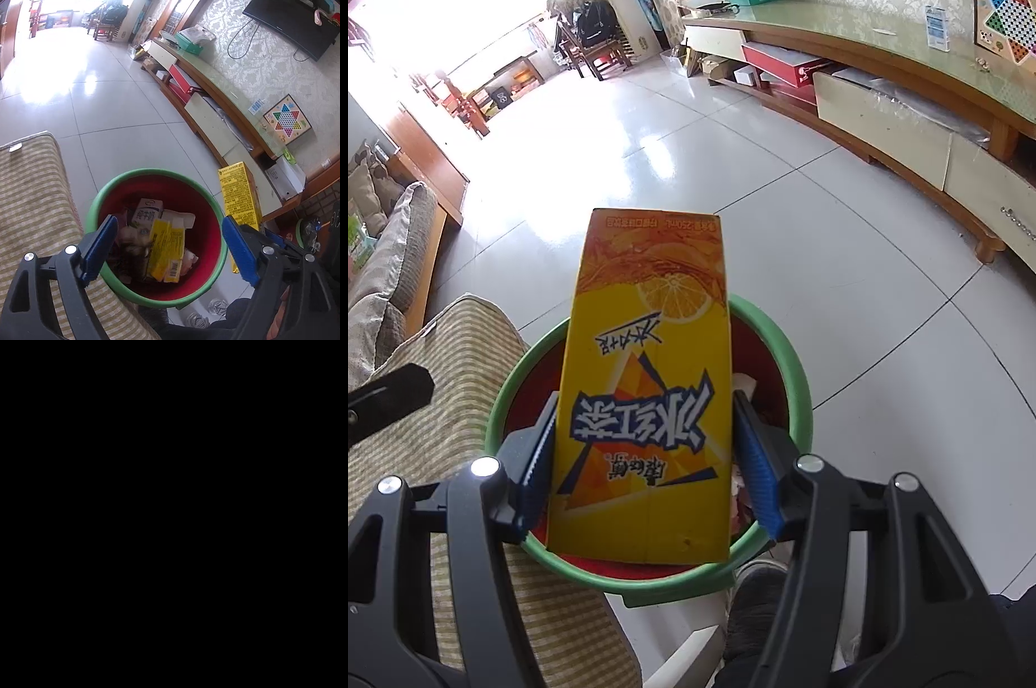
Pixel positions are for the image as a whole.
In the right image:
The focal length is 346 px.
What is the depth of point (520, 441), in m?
0.089
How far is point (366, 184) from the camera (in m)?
1.102
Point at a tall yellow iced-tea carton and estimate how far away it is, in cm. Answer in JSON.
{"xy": [651, 319], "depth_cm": 11.6}
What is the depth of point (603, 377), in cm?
10.6
